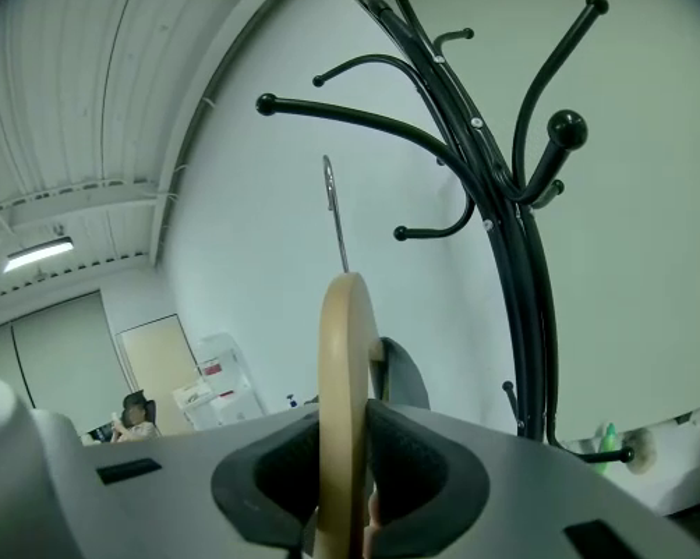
Question: How much distance separates the camera from the rack at [518, 220] in millimeters?
Answer: about 166mm

Question: How far away does the spot at pixel [384, 264] sit from the point where this was shot in millimeters?
Answer: about 570mm

Question: From the camera, how far is the spot at pixel [250, 403] in millimeters?
Answer: about 1287mm

Question: Estimate depth: the spot at pixel [518, 174]. [millimeters]
Answer: about 157mm

Question: the spot at pixel [451, 335] further than 300mm from cam
(Y/N)
Answer: Y

Question: depth from camera for the spot at pixel [253, 188]
[millimeters]
Answer: about 887mm

